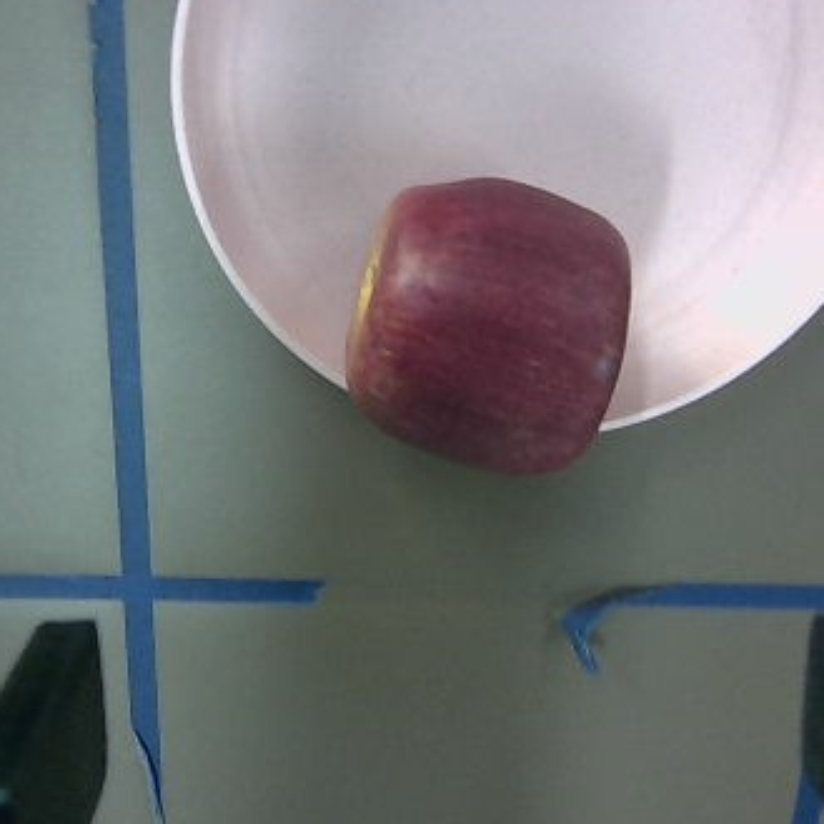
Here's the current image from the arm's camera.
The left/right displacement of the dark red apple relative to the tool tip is 1.5 centimetres right.
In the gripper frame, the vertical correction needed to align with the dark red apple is 2.8 centimetres up.
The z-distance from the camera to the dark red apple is 27.7 centimetres.
